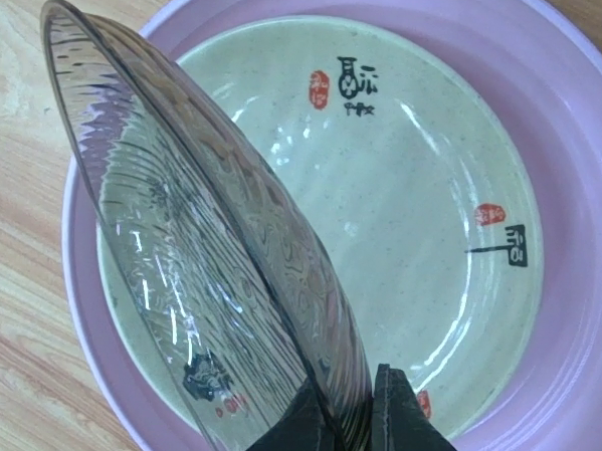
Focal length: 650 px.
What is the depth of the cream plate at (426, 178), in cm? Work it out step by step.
Physical size ~ 13.0 cm
Edge pixels: (291, 17), (515, 368)
Apparent size = sqrt((515 - 291)**2 + (368 - 17)**2) = 416 px
Depth = focal length * physical size / apparent size = 650 * 13.0 / 416 = 20.3 cm
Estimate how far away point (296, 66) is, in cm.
20.6
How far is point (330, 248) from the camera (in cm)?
22.5
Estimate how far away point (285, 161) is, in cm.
22.0
